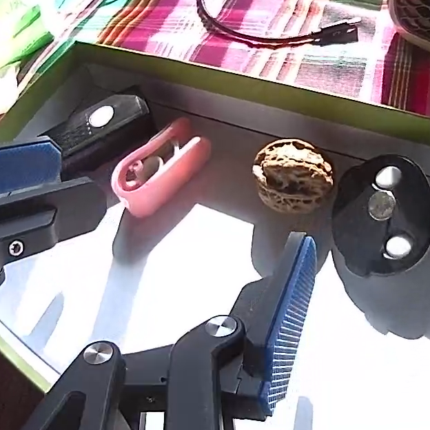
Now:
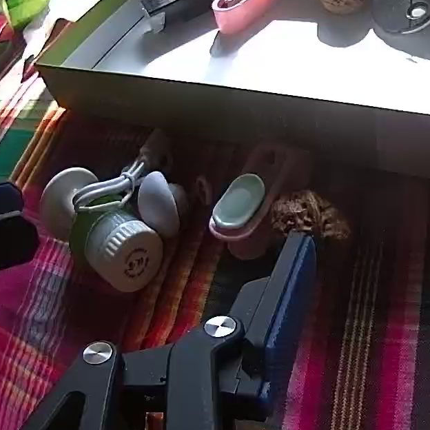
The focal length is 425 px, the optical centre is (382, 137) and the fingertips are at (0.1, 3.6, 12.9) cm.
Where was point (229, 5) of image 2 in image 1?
[136, 179]
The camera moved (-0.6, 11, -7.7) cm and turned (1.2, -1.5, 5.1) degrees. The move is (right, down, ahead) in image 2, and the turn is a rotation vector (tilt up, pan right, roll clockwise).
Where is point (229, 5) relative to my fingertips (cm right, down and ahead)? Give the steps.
Match in image 1: (136, 179)
Lens distortion: too large to triangulate
Estimated depth: about 24.0 cm
Right of the camera: about -9.4 cm
Down from the camera: about -8.1 cm
Offset = (right, down, depth) - fingertips = (-9.4, -8.1, 24.0) - (0.1, 3.6, 12.9) = (-9.5, -11.7, 11.1) cm
Between the fingers? no
